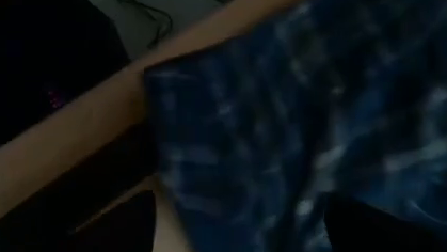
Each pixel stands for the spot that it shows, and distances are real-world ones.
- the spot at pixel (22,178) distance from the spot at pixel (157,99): 6.2cm
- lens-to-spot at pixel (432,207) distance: 17.2cm
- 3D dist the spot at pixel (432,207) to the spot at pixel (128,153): 15.0cm
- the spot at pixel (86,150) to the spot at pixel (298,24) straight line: 11.4cm
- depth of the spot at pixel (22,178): 13.2cm
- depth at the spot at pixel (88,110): 14.2cm
